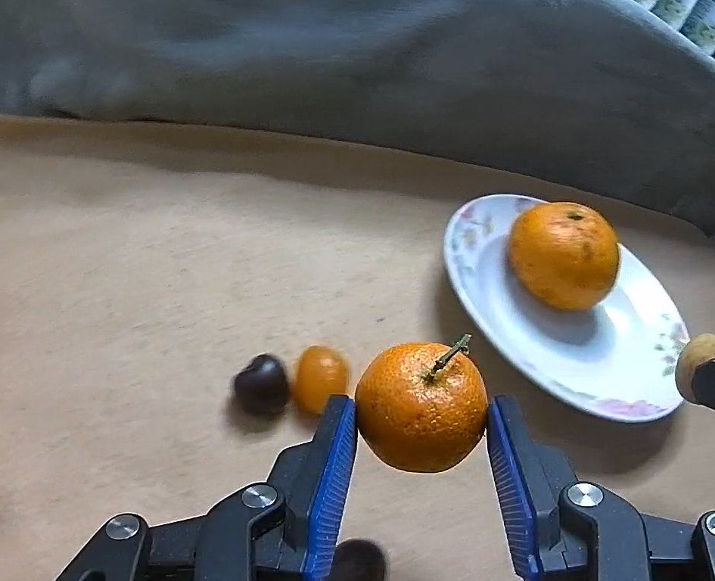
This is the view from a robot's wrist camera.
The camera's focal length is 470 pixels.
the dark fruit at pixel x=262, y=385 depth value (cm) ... 18.0
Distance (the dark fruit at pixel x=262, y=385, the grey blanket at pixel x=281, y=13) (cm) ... 20.4
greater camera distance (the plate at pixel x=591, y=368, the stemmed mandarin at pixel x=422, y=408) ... plate
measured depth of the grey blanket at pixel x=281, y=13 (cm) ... 23.4
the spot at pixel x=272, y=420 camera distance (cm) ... 18.7
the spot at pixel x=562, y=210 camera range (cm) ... 25.7
